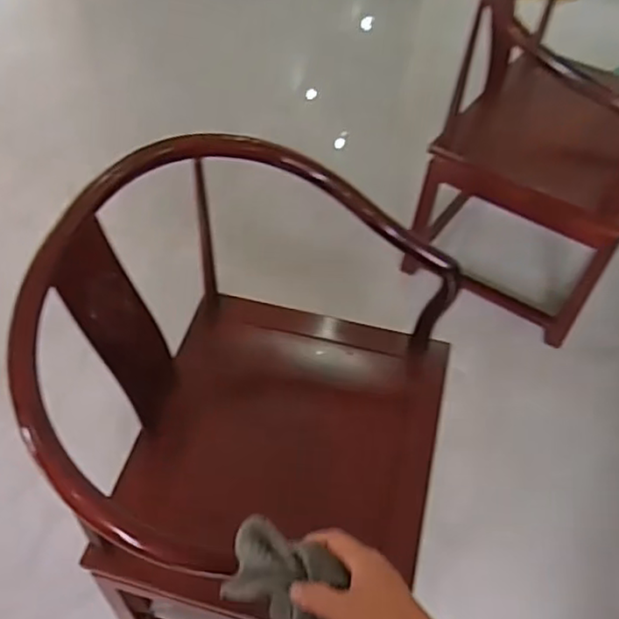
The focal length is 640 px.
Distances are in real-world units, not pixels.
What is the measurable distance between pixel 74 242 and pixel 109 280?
0.100 metres

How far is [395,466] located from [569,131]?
3.050 feet

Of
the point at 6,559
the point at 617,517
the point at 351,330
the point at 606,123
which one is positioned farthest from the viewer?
the point at 351,330

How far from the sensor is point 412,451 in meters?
1.077

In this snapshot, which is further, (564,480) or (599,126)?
(564,480)

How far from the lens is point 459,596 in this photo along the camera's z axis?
149.3 centimetres

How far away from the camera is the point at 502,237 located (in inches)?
81.03

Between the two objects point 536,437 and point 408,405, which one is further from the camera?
point 536,437

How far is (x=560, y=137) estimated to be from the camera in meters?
1.582

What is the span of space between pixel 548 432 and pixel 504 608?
51.1 cm

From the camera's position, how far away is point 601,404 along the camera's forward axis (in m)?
1.782

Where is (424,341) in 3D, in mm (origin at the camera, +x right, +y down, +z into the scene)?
(212, 64, 1218)

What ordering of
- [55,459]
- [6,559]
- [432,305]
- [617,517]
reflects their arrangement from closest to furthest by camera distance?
1. [55,459]
2. [432,305]
3. [6,559]
4. [617,517]

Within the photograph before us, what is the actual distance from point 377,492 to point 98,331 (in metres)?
0.529

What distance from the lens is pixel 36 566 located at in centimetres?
128.5

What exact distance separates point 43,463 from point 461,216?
1667 millimetres

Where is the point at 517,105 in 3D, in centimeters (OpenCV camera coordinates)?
(58.4, -57.3, 194.0)

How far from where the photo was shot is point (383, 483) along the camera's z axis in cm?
106.6

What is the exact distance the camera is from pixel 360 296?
195.4 centimetres

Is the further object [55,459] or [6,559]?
[6,559]

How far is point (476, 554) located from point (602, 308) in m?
0.789

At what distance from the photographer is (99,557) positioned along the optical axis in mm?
926

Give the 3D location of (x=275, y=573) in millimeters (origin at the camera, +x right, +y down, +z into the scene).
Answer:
(-27, 212, 493)
